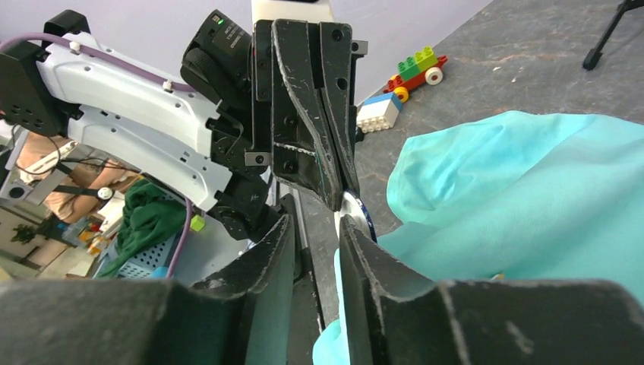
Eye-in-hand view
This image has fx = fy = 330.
Can you measure the surface at [434, 169] to the surface at [304, 255]?

Around 0.228 m.

How far off is the surface at [228, 93] from the surface at [183, 90]?

Around 0.075 m.

distance the surface at [401, 266] and the surface at [416, 57]

Around 0.544 m.

Tell me the distance from the camera to the surface at [304, 255].

Around 0.504 m.

Along the viewing direction, how far away is the surface at [416, 57]?

Around 0.556 m.

What depth would a depth sensor at the camera report for the surface at [228, 93]?

Around 0.295 m.

Depth-wise, which is further back, the surface at [434, 169] or the surface at [276, 350]?

The surface at [434, 169].

